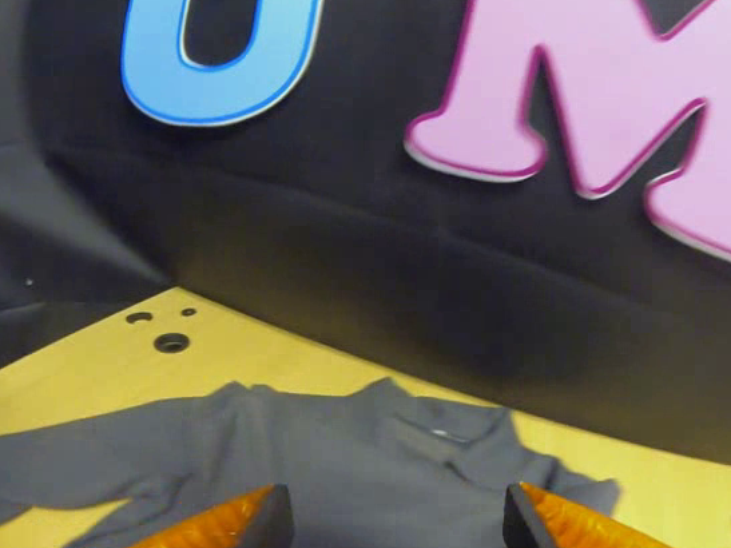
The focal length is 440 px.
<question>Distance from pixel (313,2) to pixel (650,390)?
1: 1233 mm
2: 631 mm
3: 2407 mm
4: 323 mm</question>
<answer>2</answer>
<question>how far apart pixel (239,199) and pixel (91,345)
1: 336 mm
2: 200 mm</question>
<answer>1</answer>
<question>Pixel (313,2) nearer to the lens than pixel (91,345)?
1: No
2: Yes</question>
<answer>2</answer>
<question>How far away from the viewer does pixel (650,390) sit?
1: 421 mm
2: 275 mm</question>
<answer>1</answer>
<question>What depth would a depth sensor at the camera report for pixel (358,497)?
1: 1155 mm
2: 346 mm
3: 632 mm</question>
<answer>2</answer>
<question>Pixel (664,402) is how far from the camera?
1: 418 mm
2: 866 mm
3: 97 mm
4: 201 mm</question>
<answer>1</answer>
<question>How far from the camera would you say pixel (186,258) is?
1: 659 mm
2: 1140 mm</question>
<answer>1</answer>
